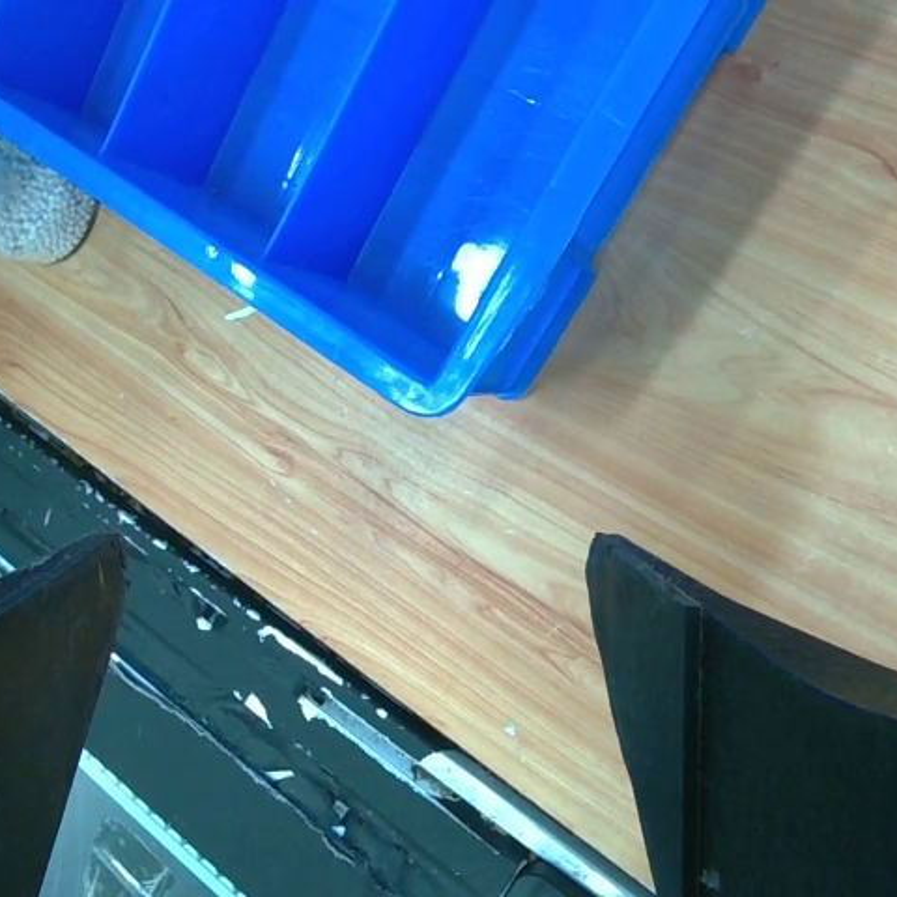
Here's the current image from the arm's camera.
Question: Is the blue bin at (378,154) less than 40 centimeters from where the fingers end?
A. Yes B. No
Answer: A. Yes

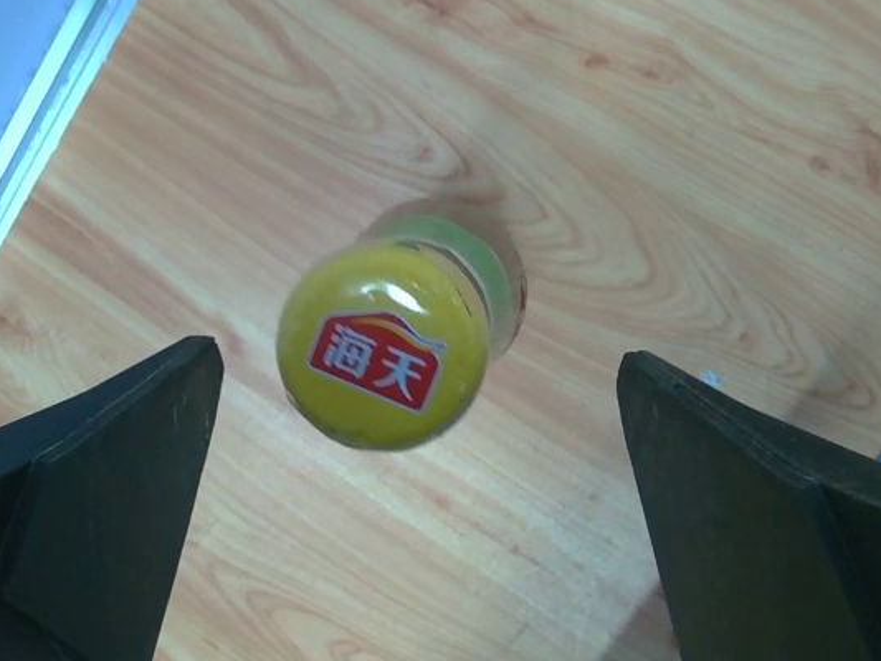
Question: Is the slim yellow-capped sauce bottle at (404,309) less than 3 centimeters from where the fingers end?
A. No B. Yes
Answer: A. No

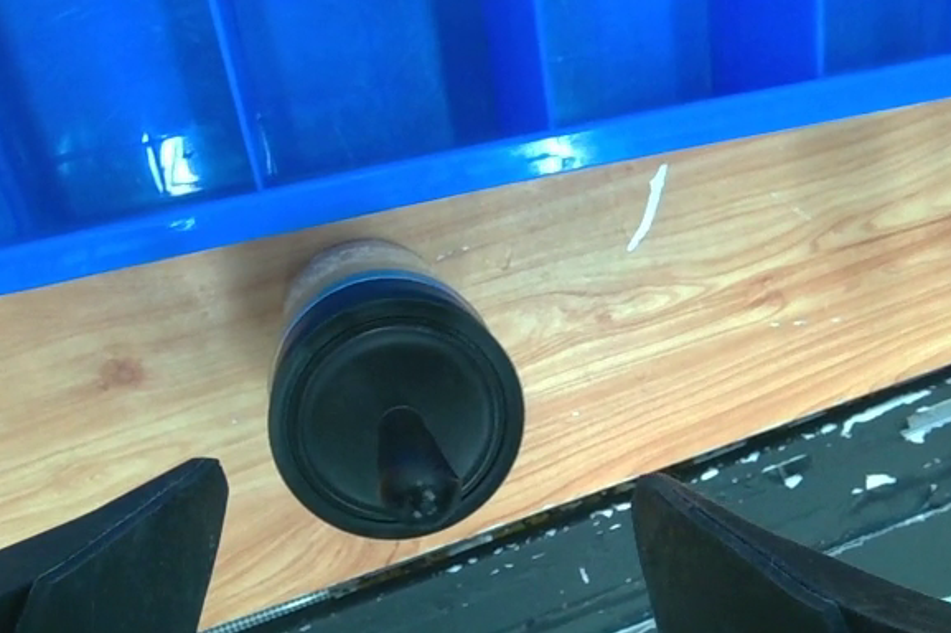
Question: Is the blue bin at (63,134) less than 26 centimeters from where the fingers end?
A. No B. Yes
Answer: B. Yes

